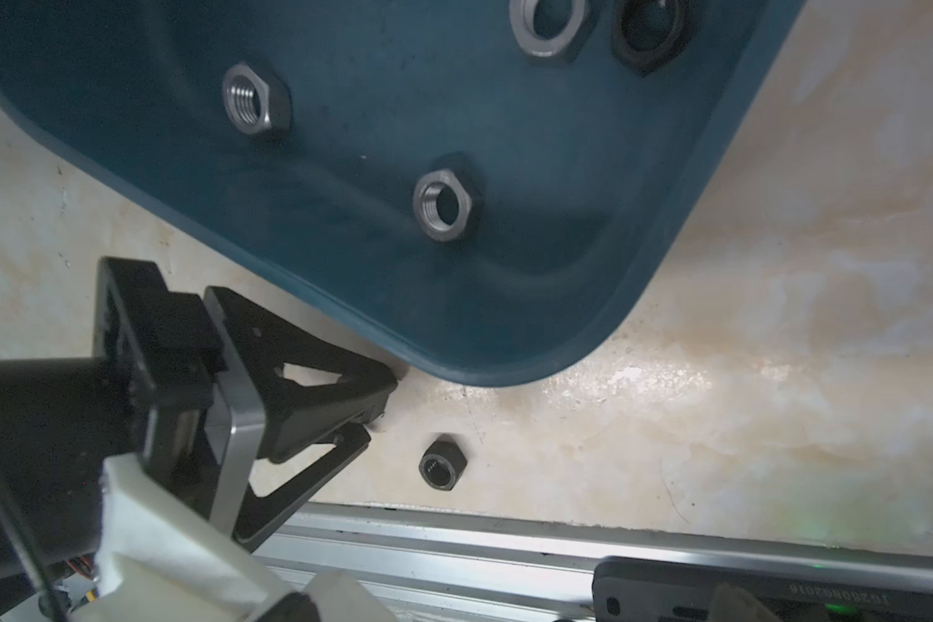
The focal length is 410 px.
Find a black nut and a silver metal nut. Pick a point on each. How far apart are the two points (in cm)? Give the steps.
Black nut: pixel (645, 44), depth ≈ 12.7 cm
Silver metal nut: pixel (555, 52), depth ≈ 13.1 cm
Difference in the image plane ≈ 2.7 cm
Depth difference = 13.1 - 12.7 = 0.4 cm
Straight-line distance = sqrt(difference in the image plane^2 + depth difference^2) = sqrt(2.7^2 + 0.4^2) = 2.7 cm
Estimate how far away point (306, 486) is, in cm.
18.4
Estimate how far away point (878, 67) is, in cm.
11.7
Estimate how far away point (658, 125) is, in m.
0.14
